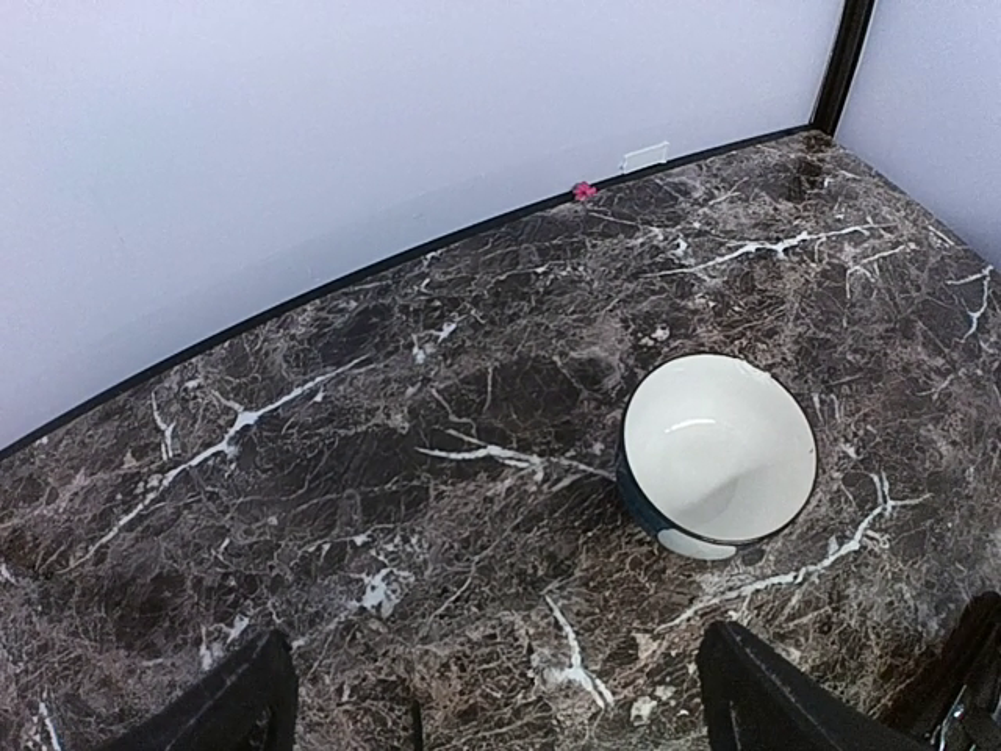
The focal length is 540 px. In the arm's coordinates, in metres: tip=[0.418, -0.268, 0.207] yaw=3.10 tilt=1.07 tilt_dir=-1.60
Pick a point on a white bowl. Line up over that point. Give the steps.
White bowl: at (717, 449)
Where the gripper would land: (510, 705)
Error right in the image ~ 0.130 m
Error up in the image ~ 0.137 m
Image right, in the arm's axes = (cos(yaw), sin(yaw)) = (cos(3.10), sin(3.10)) = (-0.999, 0.042)
Image up, in the arm's axes = (-sin(yaw), cos(yaw)) = (-0.042, -0.999)
Move = error right * image right + error up * image up = 0.130 * (-0.999, 0.042) + 0.137 * (-0.042, -0.999) = (-0.136, -0.131) m
Goal = tip + move = (0.418, -0.268) + (-0.136, -0.131) = (0.282, -0.399) m
Length of the move = sqrt((-0.136)**2 + (-0.131)**2) = 0.189 m
Already lined up (within 0.02 m)? 0.189 >= 0.02, so no
